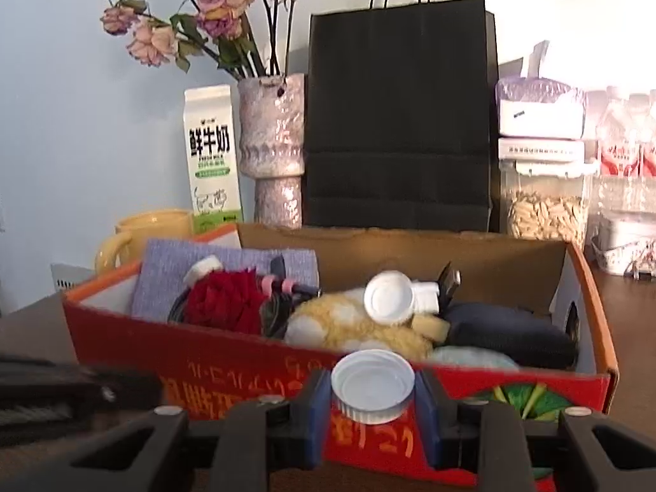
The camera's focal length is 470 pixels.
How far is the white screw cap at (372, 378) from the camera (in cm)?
14.2
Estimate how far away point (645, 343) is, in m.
0.337
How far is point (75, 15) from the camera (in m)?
0.884
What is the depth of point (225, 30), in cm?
55.0
